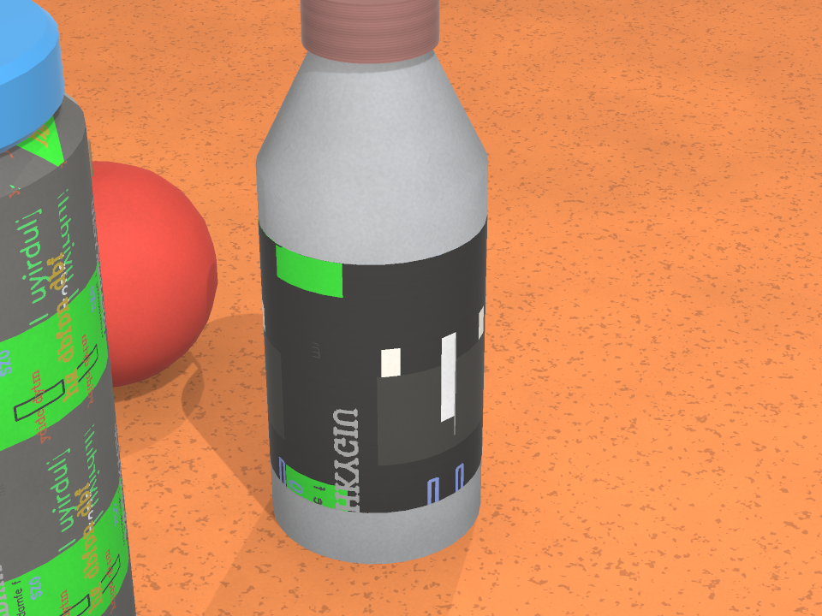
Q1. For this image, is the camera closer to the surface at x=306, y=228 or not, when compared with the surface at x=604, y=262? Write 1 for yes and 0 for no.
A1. 1

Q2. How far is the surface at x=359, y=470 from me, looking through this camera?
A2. 38.9 cm.

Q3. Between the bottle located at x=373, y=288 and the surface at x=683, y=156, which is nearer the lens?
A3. The bottle located at x=373, y=288.

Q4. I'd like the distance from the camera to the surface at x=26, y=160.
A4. 29.4 cm.

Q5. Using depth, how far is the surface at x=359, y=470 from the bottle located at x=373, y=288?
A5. 4.8 cm.

